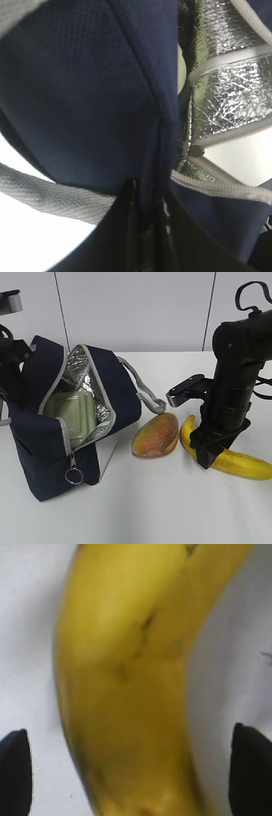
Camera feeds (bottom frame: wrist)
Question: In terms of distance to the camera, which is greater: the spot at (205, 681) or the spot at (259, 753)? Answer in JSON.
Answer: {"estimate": "spot at (205, 681)"}

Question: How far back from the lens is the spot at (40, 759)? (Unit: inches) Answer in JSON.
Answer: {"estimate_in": 5.9}

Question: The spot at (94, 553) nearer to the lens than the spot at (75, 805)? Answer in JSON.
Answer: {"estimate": true}

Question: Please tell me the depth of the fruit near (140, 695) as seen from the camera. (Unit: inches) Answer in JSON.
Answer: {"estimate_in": 3.7}

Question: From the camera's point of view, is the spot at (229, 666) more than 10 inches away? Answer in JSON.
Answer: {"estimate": false}

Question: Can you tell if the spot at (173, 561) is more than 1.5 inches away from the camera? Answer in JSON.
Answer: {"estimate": true}

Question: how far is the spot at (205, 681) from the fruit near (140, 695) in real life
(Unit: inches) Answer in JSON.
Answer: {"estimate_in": 1.8}

